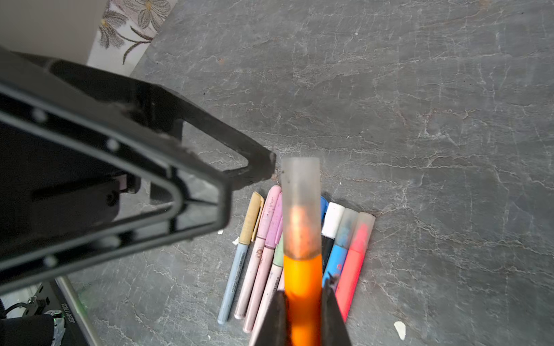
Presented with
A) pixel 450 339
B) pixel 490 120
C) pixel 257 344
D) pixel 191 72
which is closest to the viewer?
pixel 257 344

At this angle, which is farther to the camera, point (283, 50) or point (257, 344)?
point (283, 50)

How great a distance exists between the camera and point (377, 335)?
0.188 metres

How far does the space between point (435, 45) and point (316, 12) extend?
18.9 cm

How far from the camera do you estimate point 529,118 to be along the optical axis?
183 mm

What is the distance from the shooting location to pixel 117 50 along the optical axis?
0.592 metres

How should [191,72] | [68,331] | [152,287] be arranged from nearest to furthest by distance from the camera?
[152,287], [68,331], [191,72]

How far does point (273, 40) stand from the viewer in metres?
0.382

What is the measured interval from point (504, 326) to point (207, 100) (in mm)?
441

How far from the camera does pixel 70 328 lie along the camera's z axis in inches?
14.36

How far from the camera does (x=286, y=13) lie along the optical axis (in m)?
0.389

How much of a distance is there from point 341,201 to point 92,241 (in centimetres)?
20.8

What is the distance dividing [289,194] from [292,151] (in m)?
0.207

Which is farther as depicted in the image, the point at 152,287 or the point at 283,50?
the point at 283,50

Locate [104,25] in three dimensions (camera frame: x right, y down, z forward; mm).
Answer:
(-385, -311, 563)

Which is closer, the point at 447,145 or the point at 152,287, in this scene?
the point at 447,145

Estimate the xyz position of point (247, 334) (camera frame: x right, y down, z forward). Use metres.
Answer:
(-0.029, 0.157, 0.244)

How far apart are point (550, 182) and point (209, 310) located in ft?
1.133

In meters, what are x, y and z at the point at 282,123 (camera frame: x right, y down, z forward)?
(0.009, -0.063, 0.314)

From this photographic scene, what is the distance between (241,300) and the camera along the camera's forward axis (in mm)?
249

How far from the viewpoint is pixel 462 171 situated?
0.642ft

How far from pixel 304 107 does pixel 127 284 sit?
34.5 centimetres

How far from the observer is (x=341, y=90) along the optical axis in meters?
0.286
